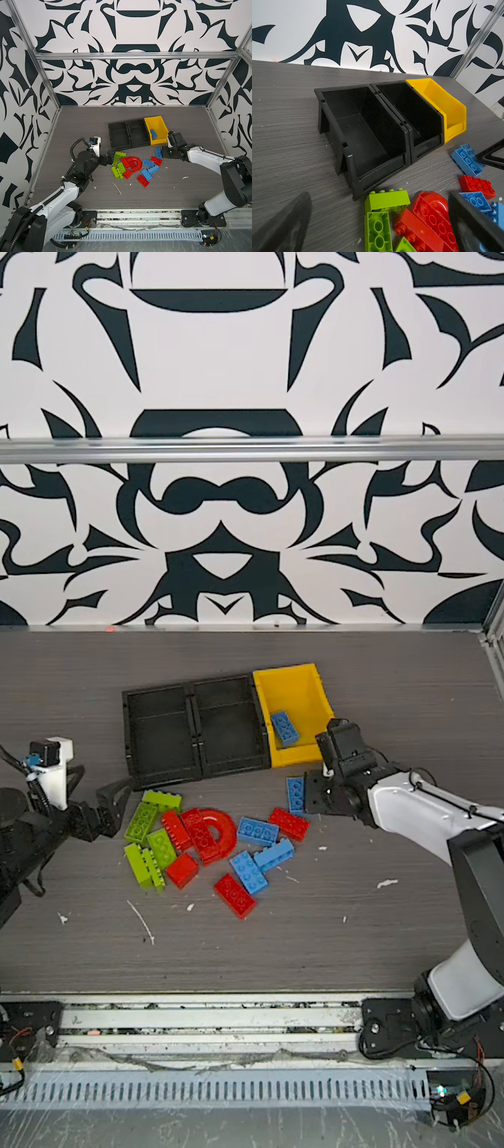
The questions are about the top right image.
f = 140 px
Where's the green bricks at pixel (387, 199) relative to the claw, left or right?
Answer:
Right
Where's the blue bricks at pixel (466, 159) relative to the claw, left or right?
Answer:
Right
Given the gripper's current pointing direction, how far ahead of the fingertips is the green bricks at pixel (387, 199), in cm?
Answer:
7.7cm
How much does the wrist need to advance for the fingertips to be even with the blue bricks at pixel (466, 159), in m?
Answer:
0.197m
